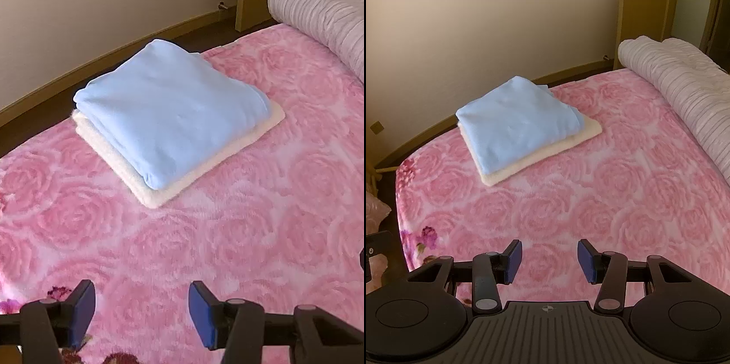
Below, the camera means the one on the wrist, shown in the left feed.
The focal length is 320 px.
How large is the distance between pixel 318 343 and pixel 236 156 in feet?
1.607

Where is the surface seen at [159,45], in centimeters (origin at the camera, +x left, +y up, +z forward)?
(3.6, 24.8, 55.3)

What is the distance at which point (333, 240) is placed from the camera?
47.4cm

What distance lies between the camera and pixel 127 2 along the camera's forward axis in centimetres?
131.6

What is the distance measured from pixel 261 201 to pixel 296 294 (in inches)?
6.19

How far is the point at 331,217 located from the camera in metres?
0.495

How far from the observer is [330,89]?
669mm

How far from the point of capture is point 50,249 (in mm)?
438

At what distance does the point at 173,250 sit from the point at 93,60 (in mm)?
1265

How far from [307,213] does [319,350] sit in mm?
462

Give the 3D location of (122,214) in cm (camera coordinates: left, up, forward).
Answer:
(8.8, -4.9, 47.7)

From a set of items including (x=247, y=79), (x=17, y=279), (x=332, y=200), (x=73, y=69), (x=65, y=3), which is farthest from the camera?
(x=73, y=69)

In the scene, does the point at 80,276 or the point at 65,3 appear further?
the point at 65,3

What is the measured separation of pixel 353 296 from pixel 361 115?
0.408 metres

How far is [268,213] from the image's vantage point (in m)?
0.497

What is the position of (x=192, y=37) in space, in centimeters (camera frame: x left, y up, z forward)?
(-7.4, 77.0, 162.0)

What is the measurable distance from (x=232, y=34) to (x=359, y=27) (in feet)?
3.641

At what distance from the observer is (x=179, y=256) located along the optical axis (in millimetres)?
450

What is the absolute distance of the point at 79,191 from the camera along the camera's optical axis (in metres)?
0.494

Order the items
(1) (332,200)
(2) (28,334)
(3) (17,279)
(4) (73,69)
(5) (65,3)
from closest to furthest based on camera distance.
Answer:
(2) (28,334)
(3) (17,279)
(1) (332,200)
(5) (65,3)
(4) (73,69)

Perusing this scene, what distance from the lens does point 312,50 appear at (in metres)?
0.733

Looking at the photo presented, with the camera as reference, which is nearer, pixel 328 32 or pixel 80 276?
pixel 80 276

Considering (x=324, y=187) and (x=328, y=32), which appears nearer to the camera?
(x=324, y=187)
